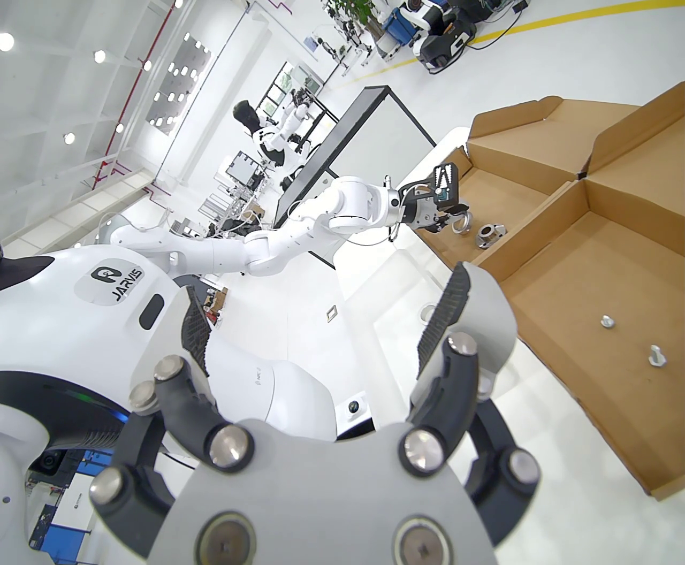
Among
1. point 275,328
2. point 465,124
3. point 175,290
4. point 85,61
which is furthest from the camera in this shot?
point 85,61

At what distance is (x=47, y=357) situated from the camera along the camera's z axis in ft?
0.86

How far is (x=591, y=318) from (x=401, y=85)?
4535 mm

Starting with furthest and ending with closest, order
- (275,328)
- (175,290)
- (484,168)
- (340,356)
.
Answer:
1. (275,328)
2. (340,356)
3. (484,168)
4. (175,290)

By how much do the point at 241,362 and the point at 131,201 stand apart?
6335mm

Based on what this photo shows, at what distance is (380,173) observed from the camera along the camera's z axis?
1066 mm

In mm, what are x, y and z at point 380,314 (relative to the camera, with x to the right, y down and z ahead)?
(121, 106, 623)

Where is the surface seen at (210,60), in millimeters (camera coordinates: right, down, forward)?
(-2022, -3572, 4207)

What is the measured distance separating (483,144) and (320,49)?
199.99 inches

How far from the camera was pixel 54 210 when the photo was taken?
4.22m

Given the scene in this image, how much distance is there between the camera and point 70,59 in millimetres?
3103

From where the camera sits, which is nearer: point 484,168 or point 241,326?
point 484,168

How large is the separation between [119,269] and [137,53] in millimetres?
5988

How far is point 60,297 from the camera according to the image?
29.7 cm

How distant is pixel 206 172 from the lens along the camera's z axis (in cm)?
517.7

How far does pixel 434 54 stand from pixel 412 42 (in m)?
1.24

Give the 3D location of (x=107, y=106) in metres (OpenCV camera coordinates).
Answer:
(-3.858, -2.858, 4.241)

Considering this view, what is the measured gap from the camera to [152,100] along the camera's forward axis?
4549mm

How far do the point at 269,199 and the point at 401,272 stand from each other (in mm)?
4051

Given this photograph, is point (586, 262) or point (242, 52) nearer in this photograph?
point (586, 262)

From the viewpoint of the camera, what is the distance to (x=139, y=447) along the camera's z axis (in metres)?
0.07

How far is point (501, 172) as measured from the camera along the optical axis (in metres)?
0.54

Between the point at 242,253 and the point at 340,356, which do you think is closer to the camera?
the point at 242,253
